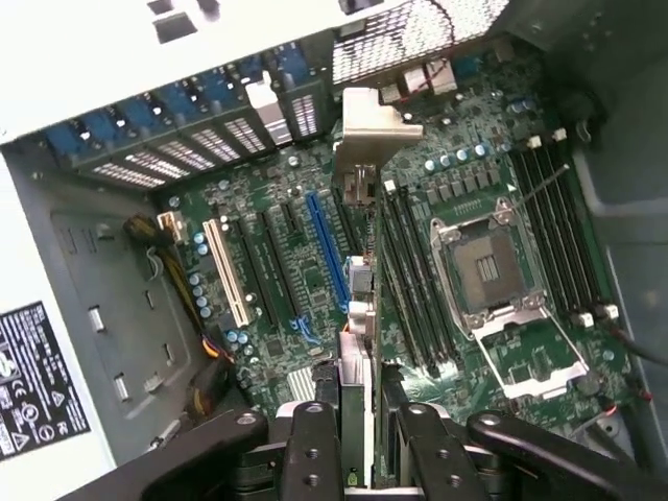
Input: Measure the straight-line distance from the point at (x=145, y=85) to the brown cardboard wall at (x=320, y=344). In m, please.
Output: Not visible.
Input: Camera-to-vent wall at (x=429, y=31) range in m?
Output: 0.249 metres.
